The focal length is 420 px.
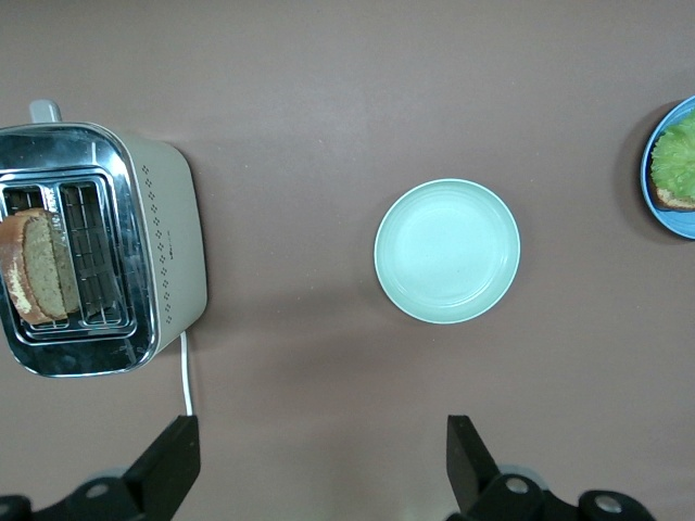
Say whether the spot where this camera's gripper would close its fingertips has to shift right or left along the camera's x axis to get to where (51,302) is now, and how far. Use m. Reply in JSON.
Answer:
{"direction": "left", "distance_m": 0.268}

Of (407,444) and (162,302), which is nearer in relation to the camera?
(162,302)

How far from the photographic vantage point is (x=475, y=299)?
597 mm

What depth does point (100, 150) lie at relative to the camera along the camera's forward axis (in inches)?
15.19

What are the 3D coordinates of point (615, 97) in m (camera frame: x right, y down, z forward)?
(0.356, -0.227, 0.562)

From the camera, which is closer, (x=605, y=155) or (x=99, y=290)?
(x=99, y=290)

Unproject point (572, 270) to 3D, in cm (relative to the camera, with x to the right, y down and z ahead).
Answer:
(31.9, 0.8, 60.2)

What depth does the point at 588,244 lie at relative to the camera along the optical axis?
1.955 feet

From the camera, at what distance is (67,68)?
0.54 metres

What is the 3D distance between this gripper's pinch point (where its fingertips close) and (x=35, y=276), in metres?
0.34

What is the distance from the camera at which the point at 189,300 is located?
514mm

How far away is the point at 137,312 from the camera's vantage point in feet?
1.36

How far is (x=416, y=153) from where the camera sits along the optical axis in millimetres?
570

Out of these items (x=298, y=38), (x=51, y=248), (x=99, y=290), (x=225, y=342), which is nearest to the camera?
(x=51, y=248)

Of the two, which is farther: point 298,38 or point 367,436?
point 367,436

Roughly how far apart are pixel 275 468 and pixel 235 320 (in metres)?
0.24

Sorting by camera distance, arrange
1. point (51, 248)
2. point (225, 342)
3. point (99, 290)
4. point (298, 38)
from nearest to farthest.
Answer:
1. point (51, 248)
2. point (99, 290)
3. point (298, 38)
4. point (225, 342)

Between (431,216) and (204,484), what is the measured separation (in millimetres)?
534

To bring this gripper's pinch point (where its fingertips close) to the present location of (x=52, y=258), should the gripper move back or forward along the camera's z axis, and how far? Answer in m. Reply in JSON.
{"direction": "forward", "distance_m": 0.231}

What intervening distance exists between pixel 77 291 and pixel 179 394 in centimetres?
26.8

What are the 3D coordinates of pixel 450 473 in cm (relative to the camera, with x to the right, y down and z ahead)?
(3.4, 7.2, 14.5)

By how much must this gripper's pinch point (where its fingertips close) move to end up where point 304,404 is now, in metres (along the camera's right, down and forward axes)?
(-0.059, 0.146, 0.464)

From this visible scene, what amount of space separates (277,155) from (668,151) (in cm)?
51.7

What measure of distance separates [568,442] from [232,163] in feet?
2.14

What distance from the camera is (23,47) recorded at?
536 mm

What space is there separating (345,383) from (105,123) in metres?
0.49

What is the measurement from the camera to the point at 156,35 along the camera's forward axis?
0.54 meters
